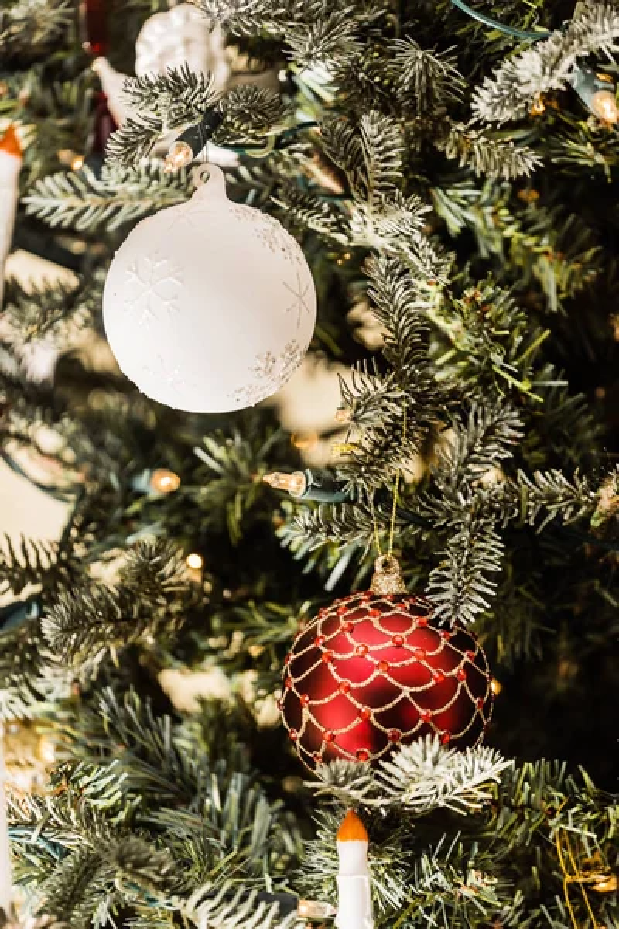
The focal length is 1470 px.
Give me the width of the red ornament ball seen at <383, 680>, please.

7.7 centimeters.

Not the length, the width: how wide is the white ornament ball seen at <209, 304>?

8.0 centimeters.

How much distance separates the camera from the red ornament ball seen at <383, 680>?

54.4 centimeters.

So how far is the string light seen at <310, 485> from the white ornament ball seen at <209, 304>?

8.8 centimeters.

